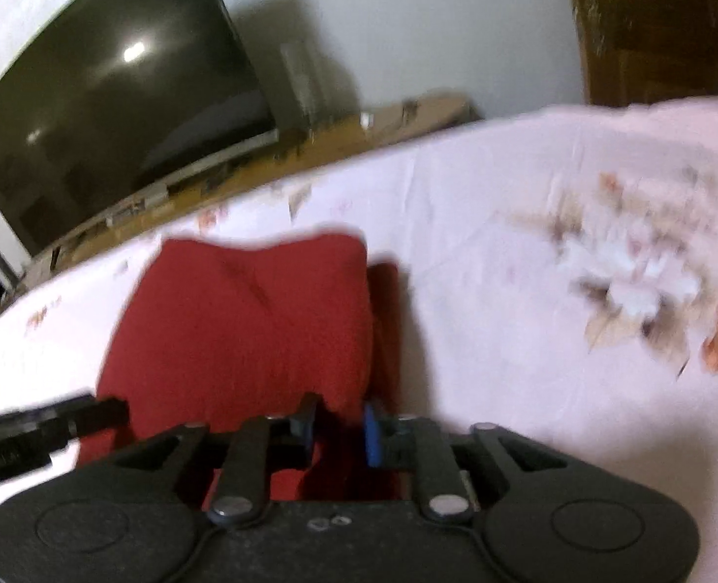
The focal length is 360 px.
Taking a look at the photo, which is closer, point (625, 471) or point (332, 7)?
point (625, 471)

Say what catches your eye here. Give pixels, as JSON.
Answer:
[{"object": "garment", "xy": [248, 324]}]

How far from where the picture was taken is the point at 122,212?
99.5 cm

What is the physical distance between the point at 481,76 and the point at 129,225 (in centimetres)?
119.6

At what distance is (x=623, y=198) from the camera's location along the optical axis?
27.1 centimetres

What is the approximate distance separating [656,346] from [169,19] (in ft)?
3.454

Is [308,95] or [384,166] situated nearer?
[384,166]

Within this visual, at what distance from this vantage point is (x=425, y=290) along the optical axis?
10.35 inches

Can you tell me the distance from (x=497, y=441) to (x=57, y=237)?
1507mm

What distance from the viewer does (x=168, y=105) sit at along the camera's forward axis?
78.3 cm

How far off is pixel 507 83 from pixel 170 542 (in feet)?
4.188

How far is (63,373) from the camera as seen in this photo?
324 mm

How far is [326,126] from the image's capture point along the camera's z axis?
98.9 cm

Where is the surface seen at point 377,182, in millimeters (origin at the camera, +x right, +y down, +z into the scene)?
(22, -127, 415)

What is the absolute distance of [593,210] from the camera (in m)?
0.272

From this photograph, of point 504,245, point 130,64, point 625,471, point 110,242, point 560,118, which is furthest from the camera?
point 110,242

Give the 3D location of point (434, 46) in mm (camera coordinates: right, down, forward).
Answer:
(234, -740, 913)

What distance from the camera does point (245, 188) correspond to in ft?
2.640
